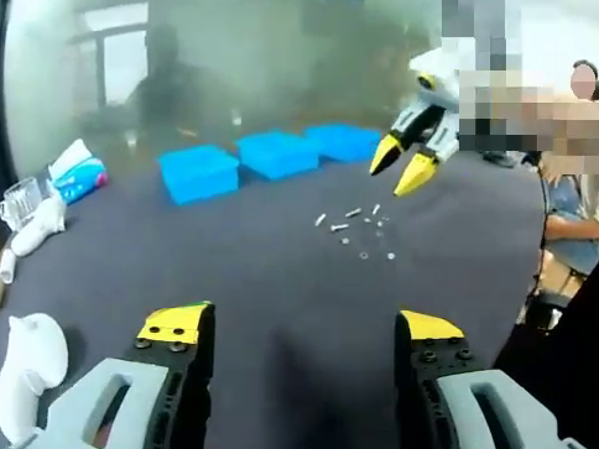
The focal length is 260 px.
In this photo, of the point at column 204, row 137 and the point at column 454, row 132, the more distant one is the point at column 204, row 137.
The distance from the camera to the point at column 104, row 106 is 44 cm.
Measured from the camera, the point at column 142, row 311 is 20 cm away.
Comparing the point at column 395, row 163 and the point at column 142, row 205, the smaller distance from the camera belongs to the point at column 142, row 205.
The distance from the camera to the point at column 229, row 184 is 43 cm.
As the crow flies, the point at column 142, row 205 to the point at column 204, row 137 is 31 cm.
